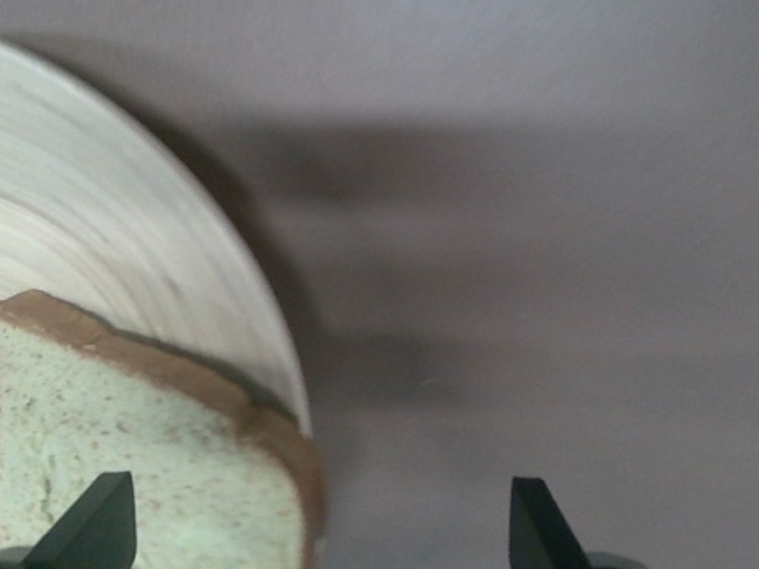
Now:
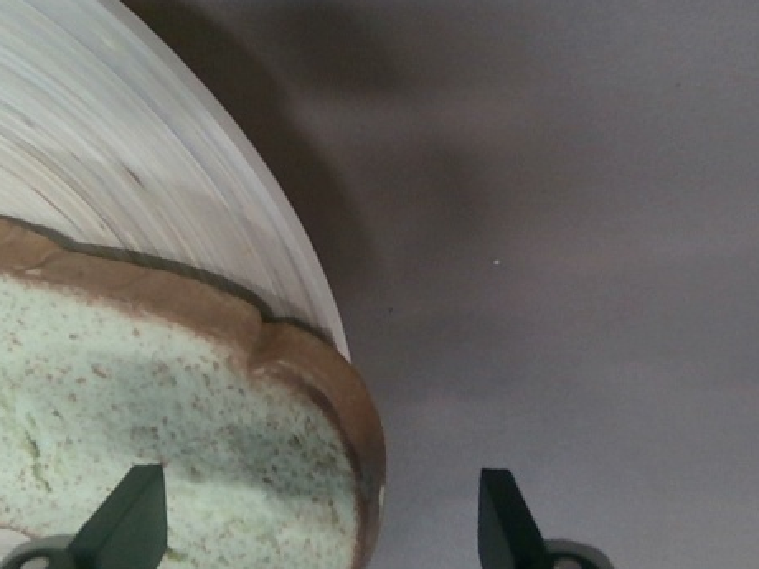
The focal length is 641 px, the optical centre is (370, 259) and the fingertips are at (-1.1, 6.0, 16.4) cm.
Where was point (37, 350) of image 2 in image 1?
[75, 405]
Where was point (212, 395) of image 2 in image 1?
[207, 453]
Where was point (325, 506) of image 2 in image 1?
[278, 548]
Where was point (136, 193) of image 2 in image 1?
[172, 299]
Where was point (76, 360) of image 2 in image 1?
[105, 416]
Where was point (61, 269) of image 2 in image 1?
[109, 347]
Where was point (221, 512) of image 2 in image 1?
[195, 549]
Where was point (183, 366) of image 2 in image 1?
[190, 430]
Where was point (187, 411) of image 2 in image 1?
[185, 464]
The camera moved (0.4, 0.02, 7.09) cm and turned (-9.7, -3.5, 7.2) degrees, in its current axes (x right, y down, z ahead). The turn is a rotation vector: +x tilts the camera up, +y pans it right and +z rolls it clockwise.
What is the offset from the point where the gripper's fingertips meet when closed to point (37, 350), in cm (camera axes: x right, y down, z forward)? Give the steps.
Match in image 1: (75, 405)
Lens distortion: small
With the camera's turn undone = (75, 405) rotated by (9.7, 3.5, -7.2) degrees = (141, 323)
Shift in x = 141 - 37 = 104 px
Pixels from centre = 141 - 370 = -229 px
Depth = (focal length · move right - pixels from centre · move ahead) / shift = (641 · 0.4 - (-229) · 7.09) / 104 = (256.4 - (-1623.61)) / 104 = 1880.01 / 104 = 18.1 cm
Right of the camera = (x - centre x) · depth / focal length = (37 - 370) · 18.1 / 641 = -9.4 cm
Down from the camera = (y - centre y) · depth / focal length = (350 - 259) · 18.1 / 641 = 2.6 cm
From the fingertips = (right, down, depth) - fingertips = (-9.4, 2.6, 18.1) - (-1.1, 6.0, 16.4) = (-8.3, -3.4, 1.7) cm
If I closed now, would that point be between the fingertips? no
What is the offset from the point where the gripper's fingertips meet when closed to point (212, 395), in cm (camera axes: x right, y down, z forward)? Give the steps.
Match in image 1: (207, 453)
Lens distortion: small
With the camera's turn undone = (207, 453) rotated by (9.7, 3.5, -7.2) degrees = (271, 353)
Shift in x = 271 - 212 = 59 px
Pixels from centre = 271 - 370 = -99 px
Depth = (focal length · move right - pixels from centre · move ahead) / shift = (641 · 0.4 - (-99) · 7.09) / 59 = (256.4 - (-701.91)) / 59 = 958.31 / 59 = 16.2 cm
Right of the camera = (x - centre x) · depth / focal length = (212 - 370) · 16.2 / 641 = -4.0 cm
Down from the camera = (y - centre y) · depth / focal length = (395 - 259) · 16.2 / 641 = 3.4 cm
From the fingertips = (right, down, depth) - fingertips = (-4.0, 3.4, 16.2) - (-1.1, 6.0, 16.4) = (-2.9, -2.6, -0.2) cm
If I closed now, would that point be between the fingertips? no
